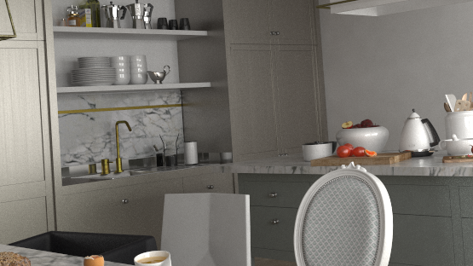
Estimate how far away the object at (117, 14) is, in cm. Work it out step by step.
Edge pixels: (100, 13), (127, 13)
Physical size ~ 18.3 cm
Size in the image = 127 - 100 = 27 px
Focal length ~ 760 px
Distance = focal length * physical size / size in the image = 760 * 18.3 / 27 = 515.1 cm
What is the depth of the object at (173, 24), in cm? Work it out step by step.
Edge pixels: (156, 23), (189, 24)
Physical size ~ 23.7 cm
Size in the image = sqrt((189 - 156)**2 + (24 - 23)**2) = 33 px
Distance = focal length * physical size / size in the image = 760 * 23.7 / 33 = 545.8 cm
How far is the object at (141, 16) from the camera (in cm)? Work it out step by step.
Edge pixels: (137, 0), (137, 28)
Physical size ~ 19.5 cm
Size in the image = 28 - 0 = 28 px
Distance = focal length * physical size / size in the image = 760 * 19.5 / 28 = 529.3 cm
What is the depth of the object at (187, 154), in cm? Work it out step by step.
Edge pixels: (155, 151), (197, 151)
Physical size ~ 30.0 cm
Size in the image = 197 - 155 = 42 px
Distance = focal length * physical size / size in the image = 760 * 30.0 / 42 = 542.9 cm
